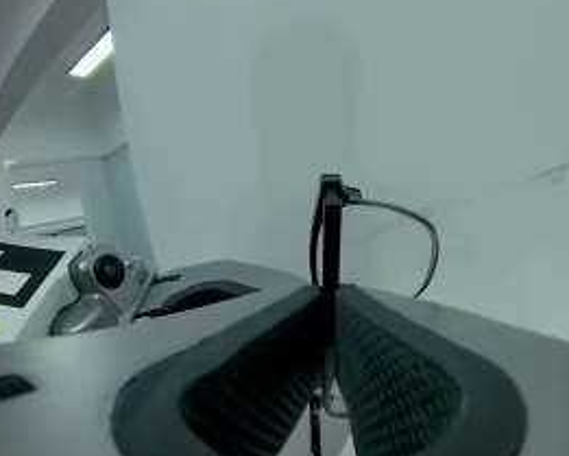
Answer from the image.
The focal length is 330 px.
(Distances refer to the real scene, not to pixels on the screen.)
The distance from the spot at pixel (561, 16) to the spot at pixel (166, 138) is 0.925 m.
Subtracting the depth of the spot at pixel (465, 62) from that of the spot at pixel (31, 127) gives 3.330 m.
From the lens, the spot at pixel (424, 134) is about 0.516 m away.
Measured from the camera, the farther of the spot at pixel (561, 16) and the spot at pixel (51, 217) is the spot at pixel (51, 217).
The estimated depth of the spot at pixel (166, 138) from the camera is 0.852 m.
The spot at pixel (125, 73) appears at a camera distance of 0.898 m.
